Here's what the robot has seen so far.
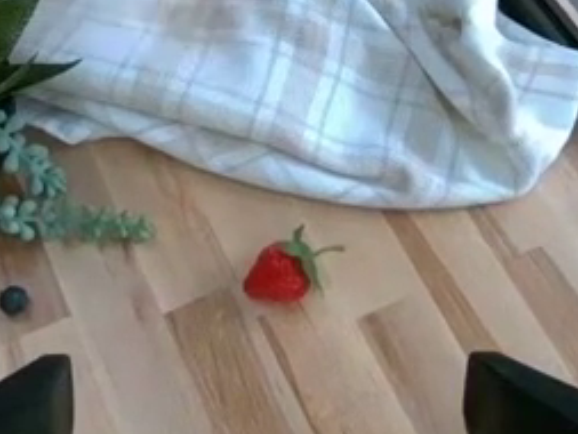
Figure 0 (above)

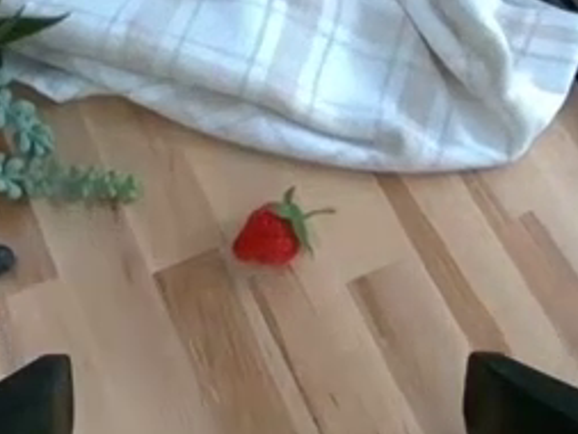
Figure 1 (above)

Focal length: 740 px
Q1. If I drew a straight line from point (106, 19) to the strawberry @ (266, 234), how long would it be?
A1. I'd say 149 mm.

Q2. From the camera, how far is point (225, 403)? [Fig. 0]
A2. Around 366 mm.

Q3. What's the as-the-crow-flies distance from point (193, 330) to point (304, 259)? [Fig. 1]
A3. Somewhere around 70 mm.

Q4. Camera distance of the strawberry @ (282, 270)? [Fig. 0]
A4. It's roughly 375 mm from the lens.

